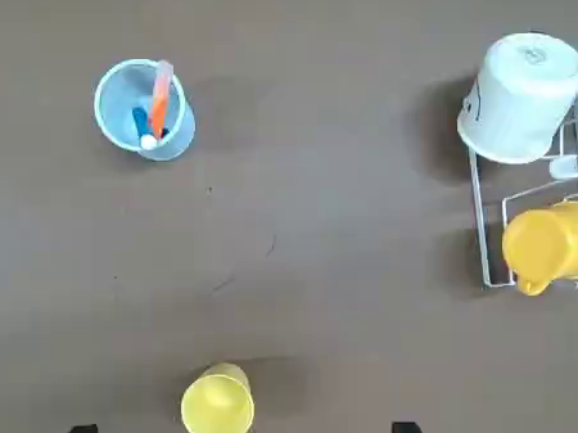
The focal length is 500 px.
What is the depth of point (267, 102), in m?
0.58
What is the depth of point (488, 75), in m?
0.45
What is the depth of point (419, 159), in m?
0.58
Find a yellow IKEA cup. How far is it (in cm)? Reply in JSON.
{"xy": [563, 242], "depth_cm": 42.7}
